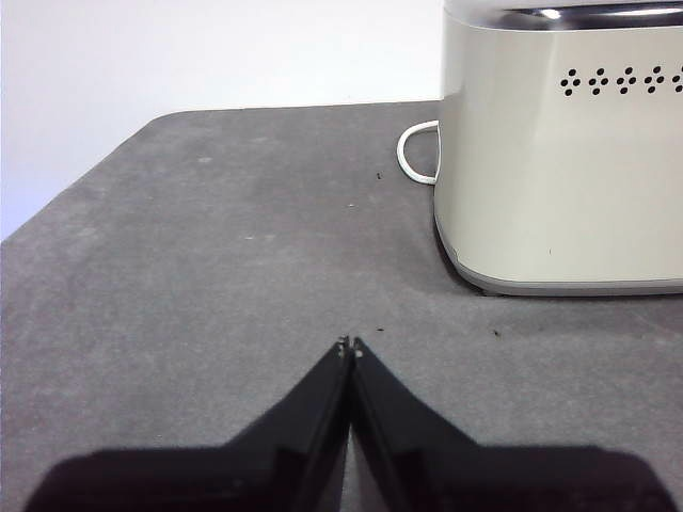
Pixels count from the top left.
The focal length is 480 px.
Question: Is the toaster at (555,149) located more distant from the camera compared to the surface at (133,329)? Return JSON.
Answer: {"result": false}

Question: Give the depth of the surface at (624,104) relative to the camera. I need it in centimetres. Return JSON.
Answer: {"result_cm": 24.5}

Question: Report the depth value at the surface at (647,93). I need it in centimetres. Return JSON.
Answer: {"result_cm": 24.2}

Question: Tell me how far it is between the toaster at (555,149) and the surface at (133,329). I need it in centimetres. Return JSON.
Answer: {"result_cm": 28.9}

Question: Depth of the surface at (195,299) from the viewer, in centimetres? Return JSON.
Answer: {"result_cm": 35.8}

